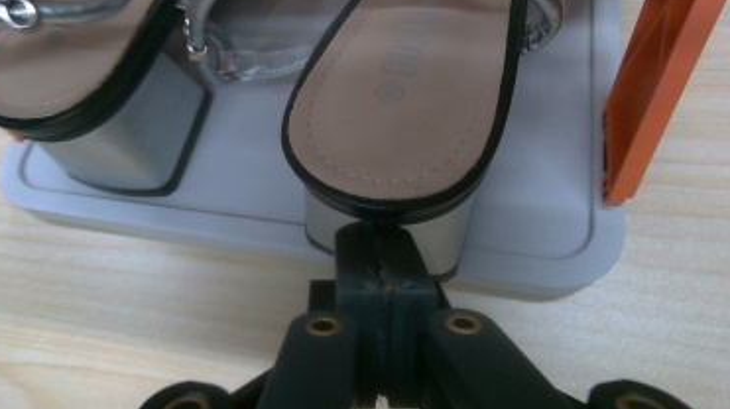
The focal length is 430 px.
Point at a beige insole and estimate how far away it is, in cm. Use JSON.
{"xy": [392, 115], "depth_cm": 9.5}
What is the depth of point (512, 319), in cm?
14.3
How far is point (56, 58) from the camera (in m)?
0.130
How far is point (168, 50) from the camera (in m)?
0.160
